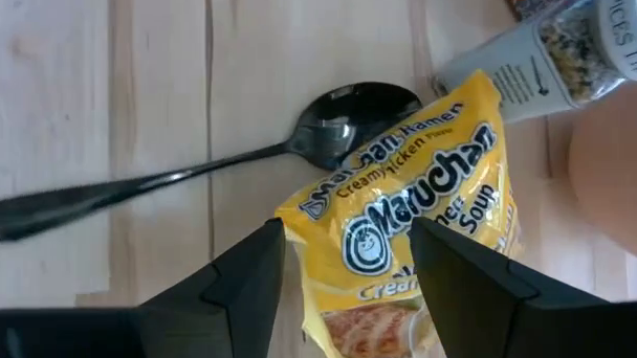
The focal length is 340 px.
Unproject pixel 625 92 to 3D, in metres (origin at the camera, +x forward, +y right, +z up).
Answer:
(0.186, 0.170, 0.048)

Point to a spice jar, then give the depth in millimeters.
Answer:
(556, 56), 139 millimeters

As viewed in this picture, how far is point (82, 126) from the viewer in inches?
6.09

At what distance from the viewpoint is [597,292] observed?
0.25 metres

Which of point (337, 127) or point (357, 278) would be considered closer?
point (357, 278)

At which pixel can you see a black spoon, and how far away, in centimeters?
(178, 176), 16.5 centimeters

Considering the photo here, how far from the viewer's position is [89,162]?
15.5cm

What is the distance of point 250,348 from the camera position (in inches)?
2.85

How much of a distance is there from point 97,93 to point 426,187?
0.15 meters

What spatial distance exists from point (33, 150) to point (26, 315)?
0.491 feet

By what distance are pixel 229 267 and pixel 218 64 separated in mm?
131

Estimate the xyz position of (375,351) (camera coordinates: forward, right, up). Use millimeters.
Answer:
(154, 26, -78)

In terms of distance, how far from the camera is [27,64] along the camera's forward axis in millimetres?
149

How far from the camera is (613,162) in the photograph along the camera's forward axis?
0.596ft

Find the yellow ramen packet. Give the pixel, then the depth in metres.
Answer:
(394, 207), 0.141 metres

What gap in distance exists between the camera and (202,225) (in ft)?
0.56

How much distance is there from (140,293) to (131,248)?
2.2cm

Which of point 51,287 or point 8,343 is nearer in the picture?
point 8,343

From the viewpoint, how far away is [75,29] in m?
0.15

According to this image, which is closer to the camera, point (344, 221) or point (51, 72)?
point (344, 221)
